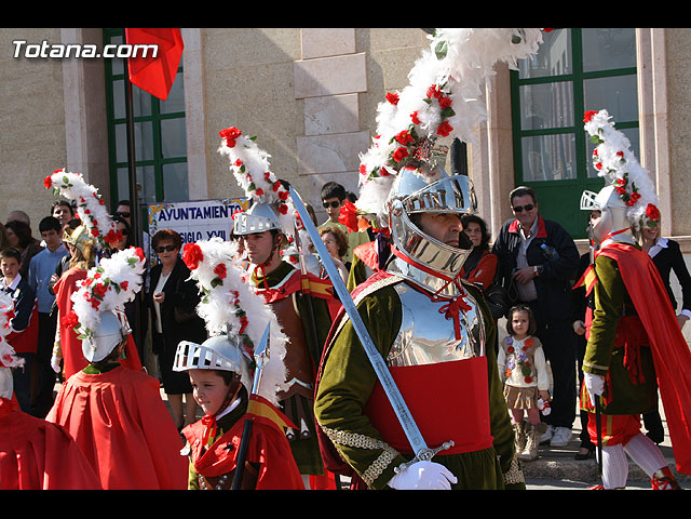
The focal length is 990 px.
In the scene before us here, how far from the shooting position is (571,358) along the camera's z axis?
714 centimetres

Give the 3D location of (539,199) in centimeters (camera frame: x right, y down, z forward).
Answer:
(192, -59, 977)

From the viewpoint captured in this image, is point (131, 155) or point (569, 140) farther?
point (569, 140)

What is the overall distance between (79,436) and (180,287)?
240 cm

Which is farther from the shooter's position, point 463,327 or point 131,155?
point 131,155

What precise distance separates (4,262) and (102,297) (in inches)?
123

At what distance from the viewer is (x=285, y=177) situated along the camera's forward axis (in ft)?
34.2

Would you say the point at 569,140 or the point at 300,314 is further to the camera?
the point at 569,140

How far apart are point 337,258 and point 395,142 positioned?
159 inches

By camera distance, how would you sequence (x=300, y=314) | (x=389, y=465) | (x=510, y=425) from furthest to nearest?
(x=300, y=314) > (x=510, y=425) > (x=389, y=465)

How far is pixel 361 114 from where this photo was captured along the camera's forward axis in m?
10.0

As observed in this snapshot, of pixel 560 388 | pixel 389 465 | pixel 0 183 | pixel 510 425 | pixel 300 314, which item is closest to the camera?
pixel 389 465

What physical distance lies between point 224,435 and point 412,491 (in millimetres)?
1646

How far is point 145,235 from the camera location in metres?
10.3

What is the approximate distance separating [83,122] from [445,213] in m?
8.86

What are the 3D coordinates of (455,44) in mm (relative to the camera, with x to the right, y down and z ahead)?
(368, -719, 3307)

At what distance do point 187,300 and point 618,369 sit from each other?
3493 mm

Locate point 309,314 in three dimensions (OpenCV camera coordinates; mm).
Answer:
(-199, 301, 5438)

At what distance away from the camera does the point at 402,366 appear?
3139mm

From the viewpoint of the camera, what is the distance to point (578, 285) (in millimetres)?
6176

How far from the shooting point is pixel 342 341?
10.2ft

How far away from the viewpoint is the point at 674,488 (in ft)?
17.9

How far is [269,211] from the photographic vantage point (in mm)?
5656
